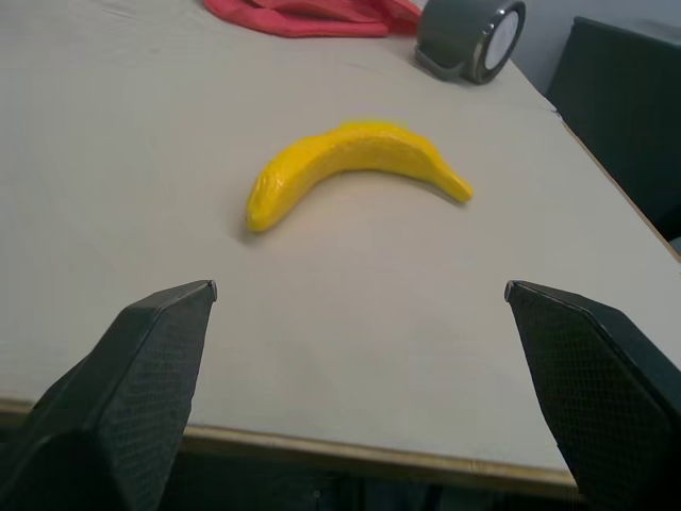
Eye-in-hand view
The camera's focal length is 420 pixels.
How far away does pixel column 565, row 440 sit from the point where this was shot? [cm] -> 7.6 centimeters
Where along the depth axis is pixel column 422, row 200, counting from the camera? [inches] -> 10.3 inches
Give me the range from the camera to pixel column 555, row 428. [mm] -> 79 millimeters
